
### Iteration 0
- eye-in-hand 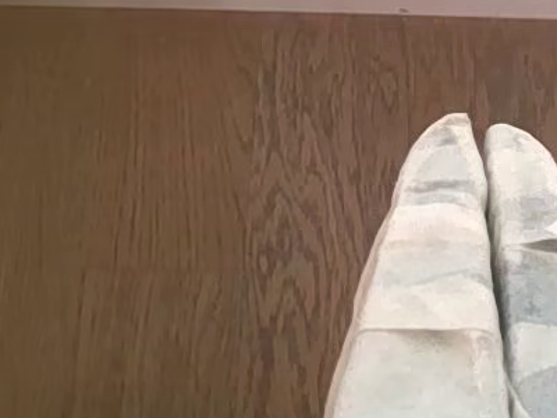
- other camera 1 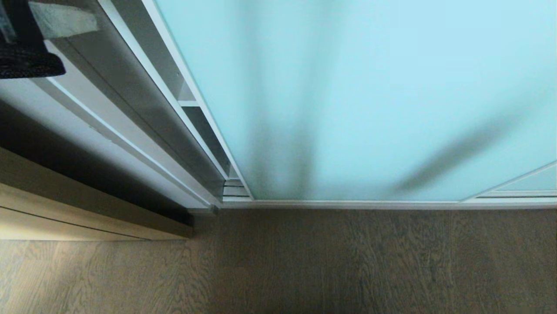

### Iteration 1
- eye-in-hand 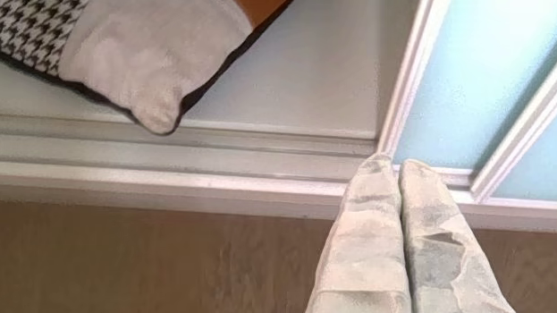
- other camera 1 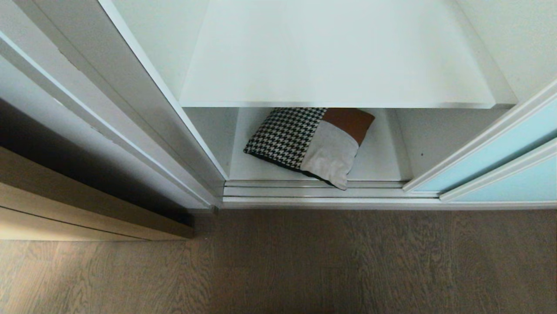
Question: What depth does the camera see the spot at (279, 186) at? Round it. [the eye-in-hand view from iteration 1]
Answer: The camera depth at the spot at (279, 186) is 83 cm.

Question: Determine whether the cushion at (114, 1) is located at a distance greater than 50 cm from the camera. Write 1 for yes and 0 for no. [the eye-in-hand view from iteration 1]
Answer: 1

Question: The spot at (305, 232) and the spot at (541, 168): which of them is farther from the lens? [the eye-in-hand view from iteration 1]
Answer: Of the two, the spot at (305, 232) and the spot at (541, 168), the farther is the spot at (305, 232).

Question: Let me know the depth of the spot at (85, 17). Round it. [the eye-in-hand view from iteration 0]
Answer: The spot at (85, 17) appears at a camera distance of 81 cm.

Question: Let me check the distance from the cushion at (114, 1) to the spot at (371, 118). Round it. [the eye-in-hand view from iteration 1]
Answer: The cushion at (114, 1) and the spot at (371, 118) sit about 39 cm from each other.

